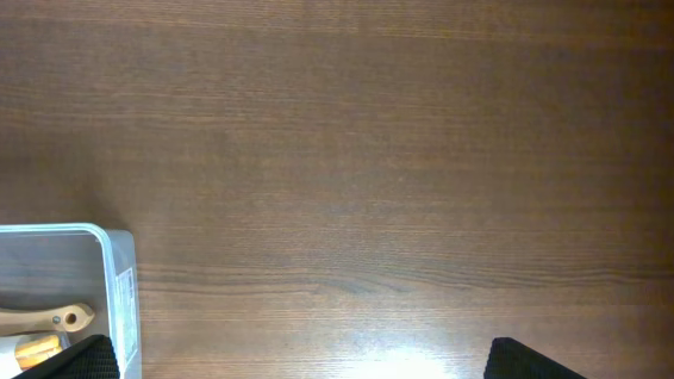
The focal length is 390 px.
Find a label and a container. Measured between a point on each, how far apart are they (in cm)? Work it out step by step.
Label: at (128, 303), depth ~ 33.9 cm
Container: at (27, 267), depth ~ 37.9 cm
Gap in the image plane ~ 12.0 cm
Depth gap = 37.9 - 33.9 = 4.0 cm
Total distance = sqrt(gap in the image plane**2 + depth gap**2) = sqrt(12.0**2 + 4.0**2) = 12.6 cm
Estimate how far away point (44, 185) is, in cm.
38.0
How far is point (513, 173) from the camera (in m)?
0.434
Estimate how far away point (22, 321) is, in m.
0.365
